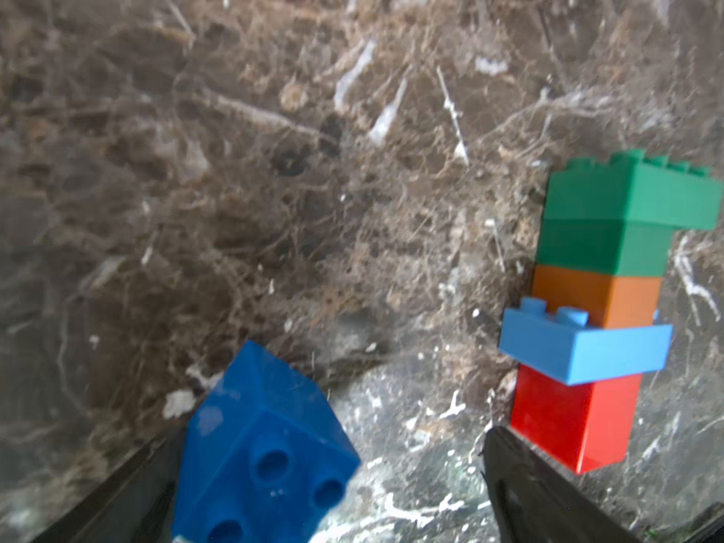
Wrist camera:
- I'm trying to tell which is farther from the camera, the dark blue square brick at (264,447) or the surface at (561,222).
= surface at (561,222)
- Is the surface at (146,20) set back farther from the camera than the surface at (678,449)? (yes/no)
= no
- What depth does the camera see the surface at (422,439) at (cm)? Number only.
= 13.8
- how about the surface at (404,469), is it farther than 21 cm from the camera
(yes/no)
= no
